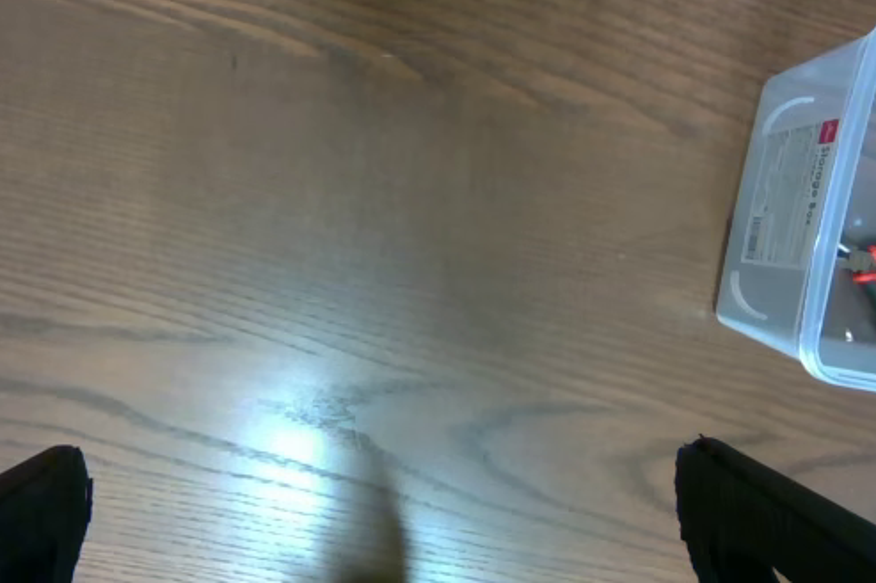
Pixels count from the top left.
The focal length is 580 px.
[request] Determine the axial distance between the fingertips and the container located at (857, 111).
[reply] About 0.215m.
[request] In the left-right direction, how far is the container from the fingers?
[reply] 0.222m to the right.
